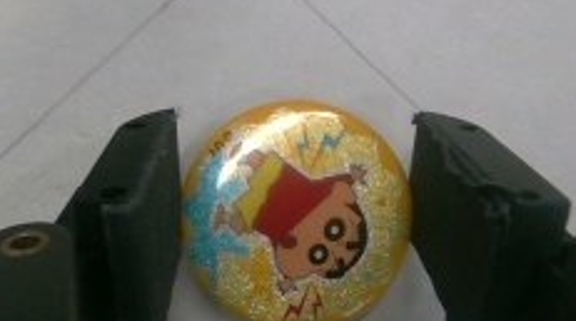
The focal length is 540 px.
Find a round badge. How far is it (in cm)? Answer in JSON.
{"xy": [297, 187], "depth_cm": 9.5}
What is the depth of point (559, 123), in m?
0.115
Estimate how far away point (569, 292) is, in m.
0.074
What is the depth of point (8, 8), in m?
0.116
